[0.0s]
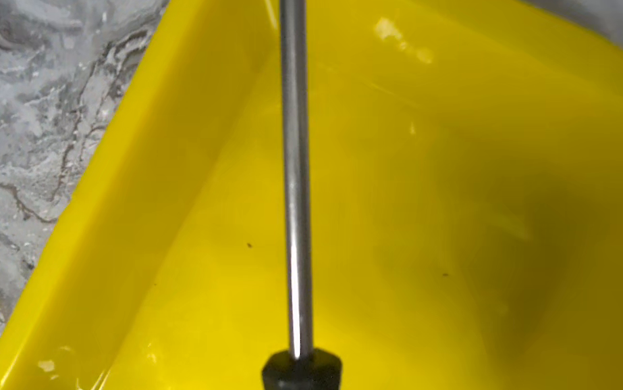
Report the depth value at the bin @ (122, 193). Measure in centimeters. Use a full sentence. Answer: From where the picture was taken, the bin @ (122, 193) is about 16.0 cm away.
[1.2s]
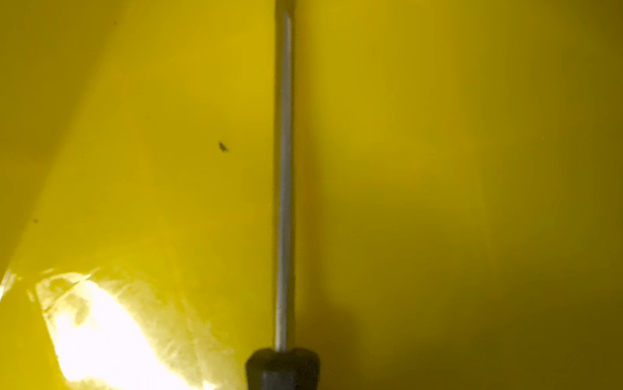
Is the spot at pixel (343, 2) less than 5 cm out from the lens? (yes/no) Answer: no
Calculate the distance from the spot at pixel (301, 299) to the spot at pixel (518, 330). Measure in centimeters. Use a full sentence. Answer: The distance of the spot at pixel (301, 299) from the spot at pixel (518, 330) is about 5.2 cm.
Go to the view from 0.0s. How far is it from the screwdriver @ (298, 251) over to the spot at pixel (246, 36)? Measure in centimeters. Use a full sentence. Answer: The real-world distance between the screwdriver @ (298, 251) and the spot at pixel (246, 36) is approximately 13.4 cm.
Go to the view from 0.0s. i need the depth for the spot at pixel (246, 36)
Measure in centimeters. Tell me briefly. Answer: The depth of the spot at pixel (246, 36) is 20.1 cm.
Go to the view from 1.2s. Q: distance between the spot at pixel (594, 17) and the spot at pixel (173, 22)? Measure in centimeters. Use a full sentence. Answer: The spot at pixel (594, 17) and the spot at pixel (173, 22) sit about 9.2 cm from each other.
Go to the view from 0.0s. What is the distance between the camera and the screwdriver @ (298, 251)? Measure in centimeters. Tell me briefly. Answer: The camera is separated from the screwdriver @ (298, 251) by 9.0 cm.
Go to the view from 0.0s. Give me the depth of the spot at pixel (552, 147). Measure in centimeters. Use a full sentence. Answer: The photo places the spot at pixel (552, 147) at a depth of 19.1 cm.
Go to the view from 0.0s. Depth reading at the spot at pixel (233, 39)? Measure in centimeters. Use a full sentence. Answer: The spot at pixel (233, 39) lies at roughly 19.1 cm from the camera.
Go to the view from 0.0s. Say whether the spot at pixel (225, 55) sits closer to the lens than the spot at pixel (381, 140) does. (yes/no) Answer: yes
